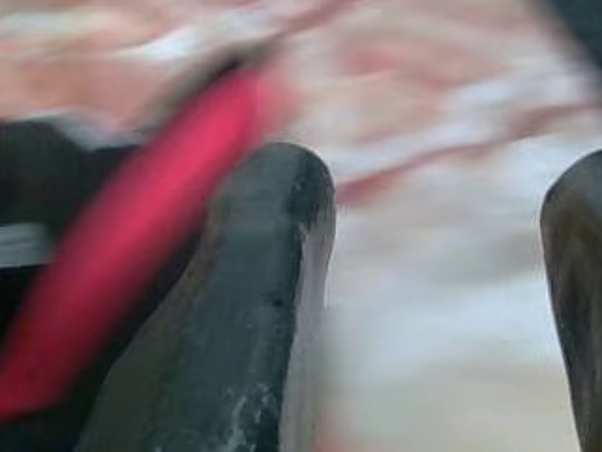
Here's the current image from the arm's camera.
In this photo, of the surface at (512,147) and the surface at (0,8), the one closer to the camera is the surface at (512,147).
The distance of the surface at (387,68) from the surface at (64,109) is about 13 cm.
The scene depth at the surface at (437,310) is 21 cm.
Along the camera's viewing axis, the surface at (572,287) is 9 cm out.
